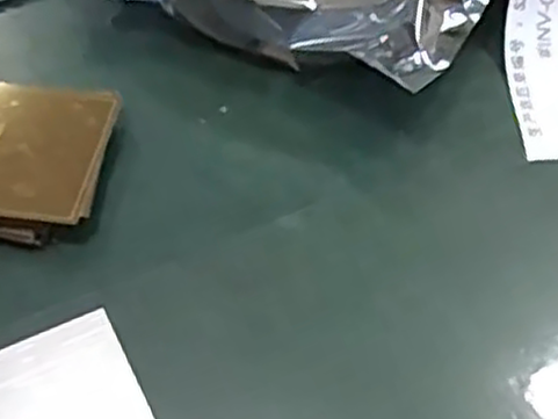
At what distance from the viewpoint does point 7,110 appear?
1.327 ft

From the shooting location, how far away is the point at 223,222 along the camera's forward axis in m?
0.383

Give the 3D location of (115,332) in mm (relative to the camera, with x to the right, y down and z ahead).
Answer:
(-69, 52, 351)

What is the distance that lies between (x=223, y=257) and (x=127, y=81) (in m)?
0.127

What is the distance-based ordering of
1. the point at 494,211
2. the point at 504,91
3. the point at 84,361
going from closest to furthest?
the point at 84,361 < the point at 494,211 < the point at 504,91

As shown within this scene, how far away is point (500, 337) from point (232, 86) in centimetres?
19.3

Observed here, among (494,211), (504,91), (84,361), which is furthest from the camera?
(504,91)

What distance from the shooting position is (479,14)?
436 mm

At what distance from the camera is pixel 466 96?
0.426 metres

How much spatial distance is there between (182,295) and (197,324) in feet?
0.049

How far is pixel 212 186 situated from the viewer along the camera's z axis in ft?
1.300

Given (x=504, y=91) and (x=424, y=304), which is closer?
(x=424, y=304)

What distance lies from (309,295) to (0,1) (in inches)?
10.24

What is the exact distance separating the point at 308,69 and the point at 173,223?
0.115 m

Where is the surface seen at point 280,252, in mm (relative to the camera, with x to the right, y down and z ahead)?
(1, 19, 369)

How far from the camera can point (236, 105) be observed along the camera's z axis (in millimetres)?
431

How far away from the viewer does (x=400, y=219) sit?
37.5 cm

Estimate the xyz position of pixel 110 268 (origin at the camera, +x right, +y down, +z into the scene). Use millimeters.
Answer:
(-74, 26, 367)

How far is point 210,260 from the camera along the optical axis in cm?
36.9

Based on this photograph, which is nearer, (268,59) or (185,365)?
(185,365)

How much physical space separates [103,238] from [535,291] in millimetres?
190

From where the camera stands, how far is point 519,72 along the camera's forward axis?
0.433m
